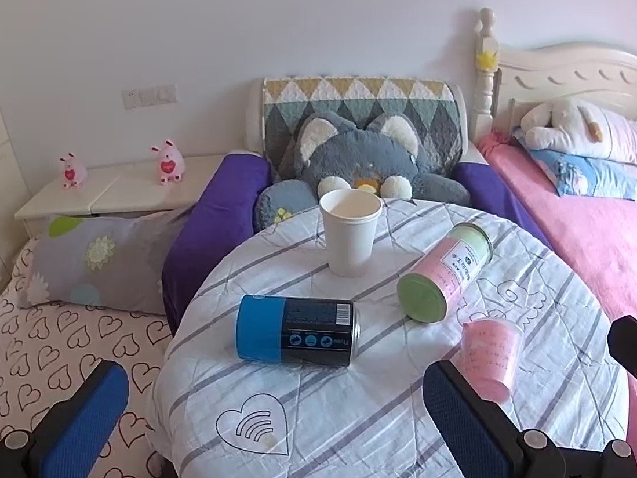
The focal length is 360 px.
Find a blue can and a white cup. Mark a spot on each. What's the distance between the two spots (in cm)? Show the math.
Blue can: at (276, 330), depth ≈ 31.6 cm
White cup: at (346, 252), depth ≈ 41.1 cm
Offset across the image ≈ 11.0 cm
Depth offset = 41.1 − 31.6 = 9.5 cm
Total distance = √(offset across the image² + depth offset²) = √(11.0² + 9.5²) = 14.5 cm
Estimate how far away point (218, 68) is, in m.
1.193
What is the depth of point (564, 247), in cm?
64.7
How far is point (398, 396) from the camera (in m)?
0.301
